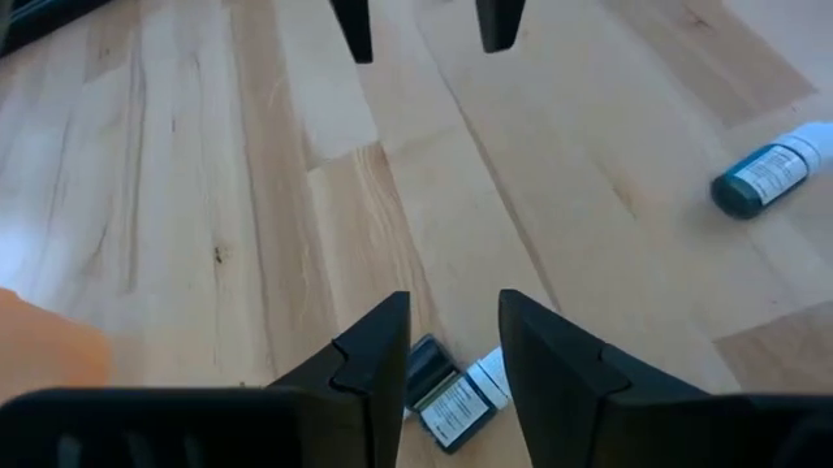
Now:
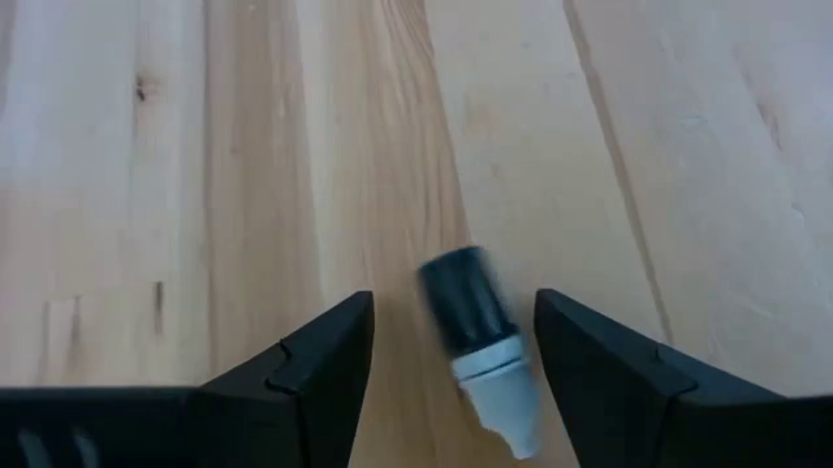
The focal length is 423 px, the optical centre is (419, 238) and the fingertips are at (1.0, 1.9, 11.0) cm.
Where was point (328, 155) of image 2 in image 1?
[340, 276]
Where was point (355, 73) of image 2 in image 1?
[351, 219]
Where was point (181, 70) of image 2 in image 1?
[241, 239]
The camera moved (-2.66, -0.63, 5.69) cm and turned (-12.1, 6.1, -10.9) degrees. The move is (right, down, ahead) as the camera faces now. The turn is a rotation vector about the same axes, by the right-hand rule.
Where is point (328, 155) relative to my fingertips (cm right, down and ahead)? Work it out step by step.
Match in image 1: (340, 276)
Lens distortion: small
With the camera's turn undone = (340, 276) rotated by (12.1, -6.1, 10.9) degrees = (294, 166)
Shift in x = 294 - 328 = -34 px
Pixels from centre = 294 - 419 = -125 px
Depth = (focal length * move right - pixels from centre * move ahead) / shift = (423 * (-2.66) - (-125) * 5.69) / (-34) = (-1125.18 - (-711.25)) / (-34) = -413.93 / (-34) = 12.2 cm
Right of the camera = (x - centre x) * depth / focal length = (328 - 419) * 12.2 / 423 = -2.6 cm
Down from the camera = (y - centre y) * depth / focal length = (155 - 238) * 12.2 / 423 = -2.4 cm
From the fingertips = (right, down, depth) - fingertips = (-2.6, -2.4, 12.2) - (1.0, 1.9, 11.0) = (-3.6, -4.3, 1.2) cm
Would the fingertips close on that exact spot? no
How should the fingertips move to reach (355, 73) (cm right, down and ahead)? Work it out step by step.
Match in image 1: (351, 219)
Lens distortion: small
With the camera's turn undone = (351, 219) rotated by (12.1, -6.1, 10.9) degrees = (315, 108)
Shift in x = 315 - 355 = -40 px
Pixels from centre = 315 - 419 = -104 px
Depth = (focal length * move right - pixels from centre * move ahead) / shift = (423 * (-2.66) - (-104) * 5.69) / (-40) = (-1125.18 - (-591.76)) / (-40) = -533.42 / (-40) = 13.3 cm
Right of the camera = (x - centre x) * depth / focal length = (355 - 419) * 13.3 / 423 = -2.0 cm
Down from the camera = (y - centre y) * depth / focal length = (73 - 238) * 13.3 / 423 = -5.2 cm
From the fingertips = (right, down, depth) - fingertips = (-2.0, -5.2, 13.3) - (1.0, 1.9, 11.0) = (-3.0, -7.1, 2.3) cm
Would the fingertips close on that exact spot? no
